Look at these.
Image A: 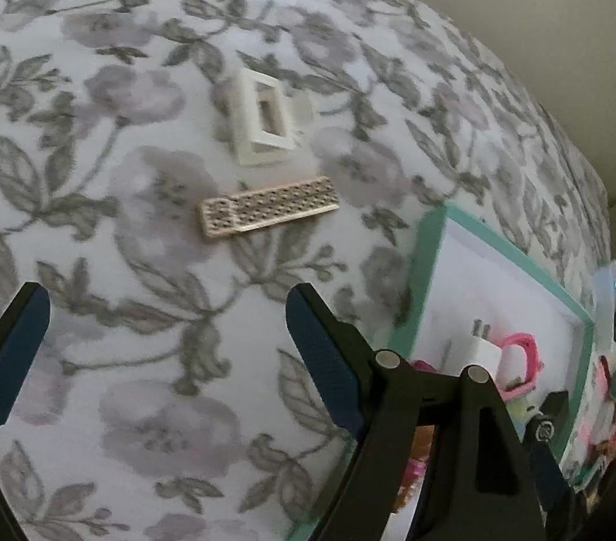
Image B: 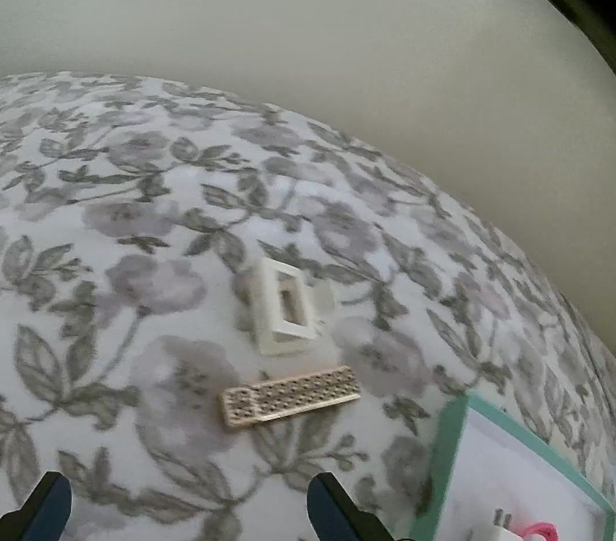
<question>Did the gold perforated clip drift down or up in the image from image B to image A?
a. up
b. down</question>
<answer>a.</answer>
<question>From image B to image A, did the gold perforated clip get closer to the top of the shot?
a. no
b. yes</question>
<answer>b.</answer>
